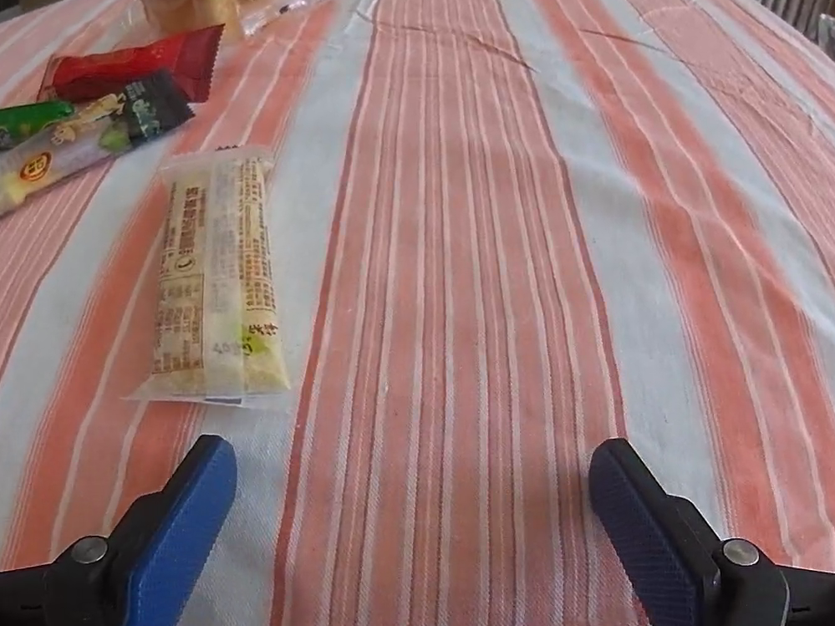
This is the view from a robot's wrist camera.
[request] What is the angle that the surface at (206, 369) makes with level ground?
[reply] 18°
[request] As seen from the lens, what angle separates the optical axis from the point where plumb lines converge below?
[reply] 37°
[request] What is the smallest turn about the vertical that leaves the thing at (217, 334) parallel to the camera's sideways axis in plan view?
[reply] 79°
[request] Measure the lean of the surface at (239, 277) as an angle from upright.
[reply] 82°
